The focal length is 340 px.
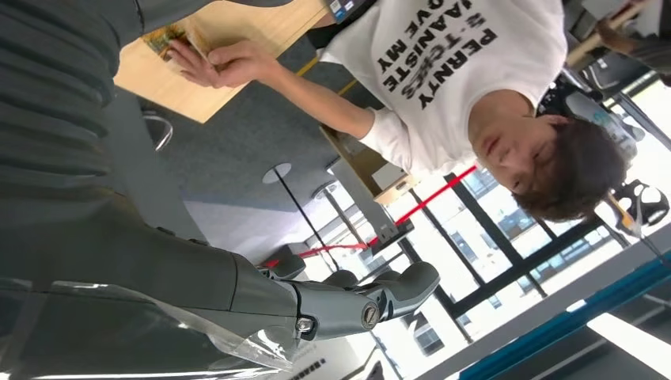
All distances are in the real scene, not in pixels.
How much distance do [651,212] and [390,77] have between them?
1564 millimetres

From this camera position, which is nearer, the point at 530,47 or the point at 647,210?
the point at 530,47

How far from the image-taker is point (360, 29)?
0.852 metres

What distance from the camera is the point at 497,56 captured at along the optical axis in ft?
2.321

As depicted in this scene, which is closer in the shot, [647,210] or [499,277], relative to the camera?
[647,210]

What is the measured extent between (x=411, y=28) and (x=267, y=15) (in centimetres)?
38.2

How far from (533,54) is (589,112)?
4.378ft

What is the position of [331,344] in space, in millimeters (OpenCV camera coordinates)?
(-41, 2047, 4619)

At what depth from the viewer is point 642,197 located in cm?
157.8

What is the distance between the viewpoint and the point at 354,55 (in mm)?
898

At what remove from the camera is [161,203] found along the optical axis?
3.733 ft

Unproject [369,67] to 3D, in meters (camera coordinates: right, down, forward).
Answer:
(0.088, -0.326, 0.880)

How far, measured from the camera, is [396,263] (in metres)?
5.596

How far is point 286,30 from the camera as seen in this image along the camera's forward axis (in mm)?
599

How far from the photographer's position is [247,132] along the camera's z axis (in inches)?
86.73

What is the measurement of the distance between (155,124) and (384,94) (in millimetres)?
1273

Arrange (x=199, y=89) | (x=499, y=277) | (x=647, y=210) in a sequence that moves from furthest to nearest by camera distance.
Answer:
(x=499, y=277), (x=647, y=210), (x=199, y=89)

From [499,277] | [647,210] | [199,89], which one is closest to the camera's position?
[199,89]

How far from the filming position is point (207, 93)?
0.606 meters

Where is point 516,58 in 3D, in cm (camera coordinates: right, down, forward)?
(37.6, -28.0, 70.1)

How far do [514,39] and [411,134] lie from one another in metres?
0.290

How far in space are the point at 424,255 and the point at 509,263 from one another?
4.029 feet

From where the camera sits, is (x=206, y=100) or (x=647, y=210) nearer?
(x=206, y=100)
